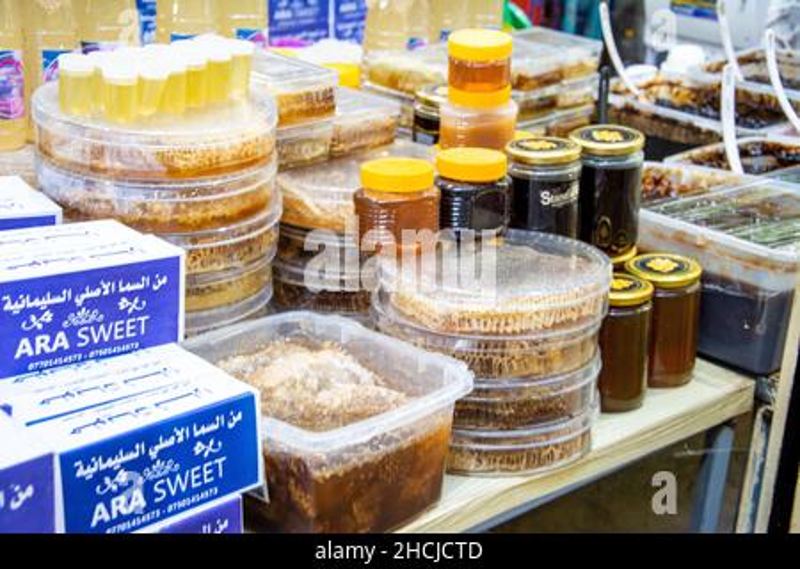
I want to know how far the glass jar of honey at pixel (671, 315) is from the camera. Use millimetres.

1703 millimetres.

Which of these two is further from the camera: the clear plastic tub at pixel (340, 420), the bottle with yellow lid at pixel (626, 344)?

The bottle with yellow lid.

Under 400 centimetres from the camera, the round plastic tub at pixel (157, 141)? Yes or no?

Yes.

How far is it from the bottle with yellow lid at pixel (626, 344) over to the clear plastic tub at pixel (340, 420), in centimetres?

35.5 centimetres.

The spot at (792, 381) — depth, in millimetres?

1669 millimetres.

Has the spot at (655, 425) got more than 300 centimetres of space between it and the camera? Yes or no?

No.

